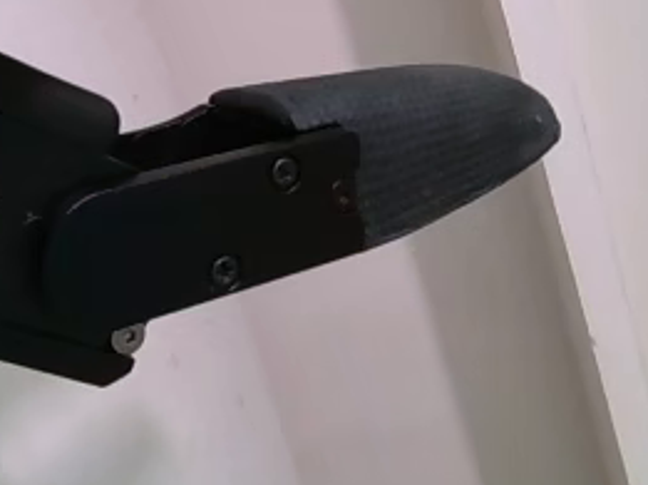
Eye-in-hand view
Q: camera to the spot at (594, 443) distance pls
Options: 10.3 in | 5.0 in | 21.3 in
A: 21.3 in
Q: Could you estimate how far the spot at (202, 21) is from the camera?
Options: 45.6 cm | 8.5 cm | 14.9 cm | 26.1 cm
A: 45.6 cm
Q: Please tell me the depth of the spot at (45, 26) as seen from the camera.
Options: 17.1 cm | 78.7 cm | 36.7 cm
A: 36.7 cm
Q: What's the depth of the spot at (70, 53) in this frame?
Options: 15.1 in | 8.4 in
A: 15.1 in
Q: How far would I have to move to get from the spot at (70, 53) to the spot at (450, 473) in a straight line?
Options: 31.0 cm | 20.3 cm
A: 31.0 cm
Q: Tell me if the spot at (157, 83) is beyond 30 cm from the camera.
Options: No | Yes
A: Yes
